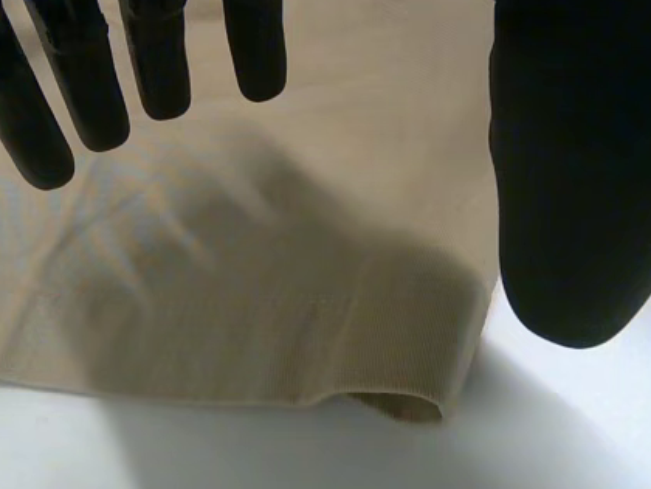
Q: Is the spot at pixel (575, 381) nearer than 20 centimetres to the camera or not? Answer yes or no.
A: Yes.
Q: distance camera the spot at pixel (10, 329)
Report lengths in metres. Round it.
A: 0.18 metres.
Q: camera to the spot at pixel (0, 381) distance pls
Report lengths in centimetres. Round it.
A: 17 centimetres.
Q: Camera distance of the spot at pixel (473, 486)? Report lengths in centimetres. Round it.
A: 14 centimetres.
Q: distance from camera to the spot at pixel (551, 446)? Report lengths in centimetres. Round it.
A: 14 centimetres.
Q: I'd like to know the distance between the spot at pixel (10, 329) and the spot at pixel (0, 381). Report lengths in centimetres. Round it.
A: 2 centimetres.
